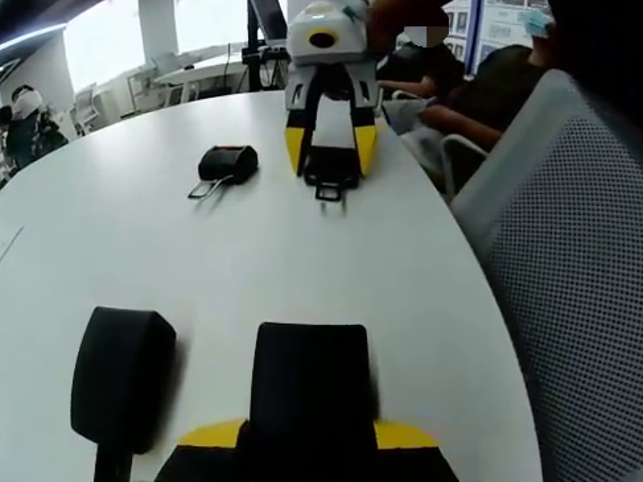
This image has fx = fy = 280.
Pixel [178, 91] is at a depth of 1849 mm.
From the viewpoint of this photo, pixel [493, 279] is 210 mm away.
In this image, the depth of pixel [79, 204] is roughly 254 mm.
